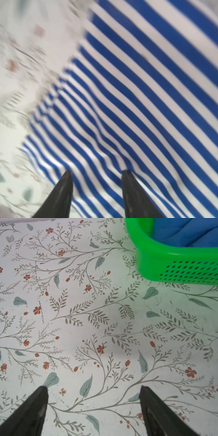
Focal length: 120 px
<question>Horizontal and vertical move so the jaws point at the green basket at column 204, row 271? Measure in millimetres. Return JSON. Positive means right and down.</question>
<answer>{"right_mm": 155, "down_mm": -73}</answer>
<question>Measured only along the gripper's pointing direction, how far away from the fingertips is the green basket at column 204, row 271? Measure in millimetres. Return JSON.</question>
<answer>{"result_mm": 118}</answer>
